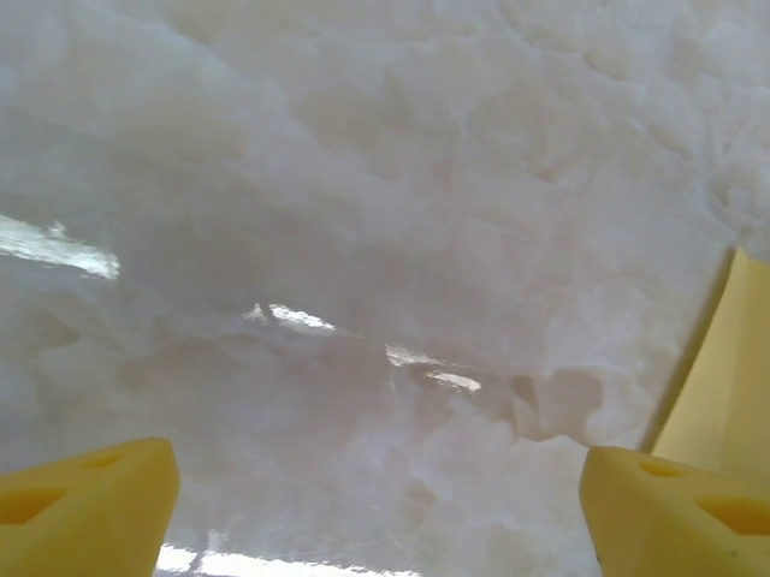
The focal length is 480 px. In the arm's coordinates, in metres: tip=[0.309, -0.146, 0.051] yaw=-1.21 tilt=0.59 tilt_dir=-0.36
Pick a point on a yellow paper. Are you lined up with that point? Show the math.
Yellow paper: at (717, 426)
Where the gripper would land: (322, 413)
Error right in the picture: about 0.163 m
Error up in the picture: about -0.020 m
Picture right, in the arm's axes = (cos(yaw), sin(yaw)) = (cos(-1.21), sin(-1.21)) = (0.353, -0.936)
Picture up, in the arm's axes = (-sin(yaw), cos(yaw)) = (0.936, 0.353)
Move = error right * picture right + error up * picture up = 0.163 * (0.353, -0.936) + (-0.020) * (0.936, 0.353) = (0.039, -0.160) m
New position = tip + move = (0.309, -0.146) + (0.039, -0.160) = (0.348, -0.306) m
Length of the move = sqrt(0.039^2 + (-0.160)^2) = 0.165 m
Lined up (within 0.02 m)? 0.165 >= 0.02, so no
